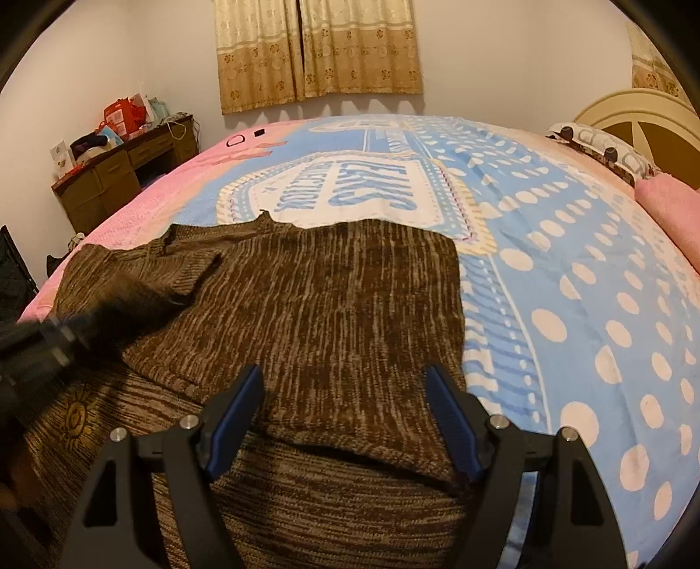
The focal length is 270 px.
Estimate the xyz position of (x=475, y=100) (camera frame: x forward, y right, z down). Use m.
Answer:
(1.422, 1.009, -1.499)

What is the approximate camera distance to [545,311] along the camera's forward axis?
15.4cm

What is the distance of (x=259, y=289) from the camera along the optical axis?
0.595 ft

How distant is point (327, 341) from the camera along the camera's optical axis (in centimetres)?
14.8

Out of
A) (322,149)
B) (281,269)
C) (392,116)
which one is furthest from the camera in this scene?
(392,116)

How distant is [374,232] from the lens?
198 mm

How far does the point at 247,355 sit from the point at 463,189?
0.312 metres

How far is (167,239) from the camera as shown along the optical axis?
26.2cm

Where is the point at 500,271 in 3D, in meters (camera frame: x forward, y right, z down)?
(0.190, 0.129, -0.023)

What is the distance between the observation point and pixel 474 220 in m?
0.246

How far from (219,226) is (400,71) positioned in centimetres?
194.2

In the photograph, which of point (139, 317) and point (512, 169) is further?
point (512, 169)

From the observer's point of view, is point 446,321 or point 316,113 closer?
point 446,321

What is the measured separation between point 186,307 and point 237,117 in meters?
2.278

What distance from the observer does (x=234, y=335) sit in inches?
6.21

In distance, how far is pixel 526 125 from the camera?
1415mm

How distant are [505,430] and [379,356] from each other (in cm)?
8.0
